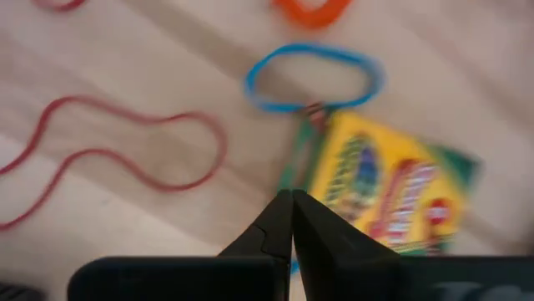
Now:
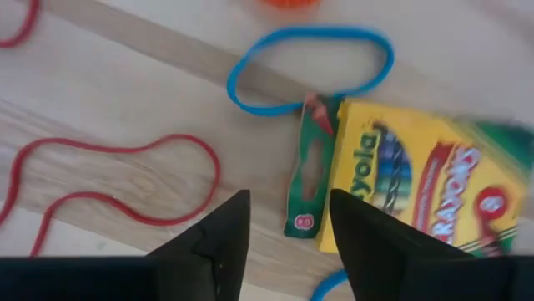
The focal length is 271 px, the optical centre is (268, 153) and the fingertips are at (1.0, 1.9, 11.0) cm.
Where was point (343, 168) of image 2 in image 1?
[326, 166]
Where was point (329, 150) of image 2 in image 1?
[317, 149]
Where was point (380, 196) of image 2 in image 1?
[353, 192]
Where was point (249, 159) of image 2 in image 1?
[251, 145]
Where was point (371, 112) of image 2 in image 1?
[357, 124]
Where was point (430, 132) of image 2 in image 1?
[400, 148]
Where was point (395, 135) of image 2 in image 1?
[373, 145]
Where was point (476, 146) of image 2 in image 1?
[433, 165]
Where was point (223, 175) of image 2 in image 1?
[226, 154]
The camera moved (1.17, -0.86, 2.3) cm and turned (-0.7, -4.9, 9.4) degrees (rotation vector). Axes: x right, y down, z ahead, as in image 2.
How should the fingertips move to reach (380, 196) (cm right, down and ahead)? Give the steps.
In image 1: (353, 192)
Lens distortion: small
Without the rotation = (353, 192) rotated by (0.7, 4.9, -9.4) degrees = (384, 173)
Disparity in y = 173 - 196 = -23 px
Pixels from centre = 173 - 153 = 20 px
Depth = (focal length * move down - pixels from centre * move ahead) / disparity = (271 * (-0.86) - 20 * 2.3) / (-23) = (-233.06 - 46) / (-23) = -279.06 / (-23) = 12.1 cm
Right of the camera = (x - centre x) * depth / focal length = (380 - 268) * 12.1 / 271 = 5.0 cm
Down from the camera = (y - centre y) * depth / focal length = (196 - 153) * 12.1 / 271 = 1.9 cm
Offset = (right, down, depth) - fingertips = (5.0, 1.9, 12.1) - (1.0, 1.9, 11.0) = (4.0, 0.0, 1.1) cm
Is that point where the fingertips would close? maybe
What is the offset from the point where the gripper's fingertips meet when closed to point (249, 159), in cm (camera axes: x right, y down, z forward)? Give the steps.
In image 1: (251, 145)
Lens distortion: small
Without the rotation = (251, 145) rotated by (0.7, 4.9, -9.4) degrees = (273, 143)
Disparity in x = 273 - 249 = 24 px
Pixels from centre = 273 - 268 = 5 px
Depth = (focal length * move right - pixels from centre * move ahead) / disparity = (271 * 1.17 - 5 * 2.3) / 24 = (317.07 - 11.5) / 24 = 305.57 / 24 = 12.7 cm
Right of the camera = (x - centre x) * depth / focal length = (249 - 268) * 12.7 / 271 = -0.9 cm
Down from the camera = (y - centre y) * depth / focal length = (159 - 153) * 12.7 / 271 = 0.3 cm
Offset = (right, down, depth) - fingertips = (-0.9, 0.3, 12.7) - (1.0, 1.9, 11.0) = (-1.9, -1.6, 1.7) cm
Is that point where the fingertips would close? no
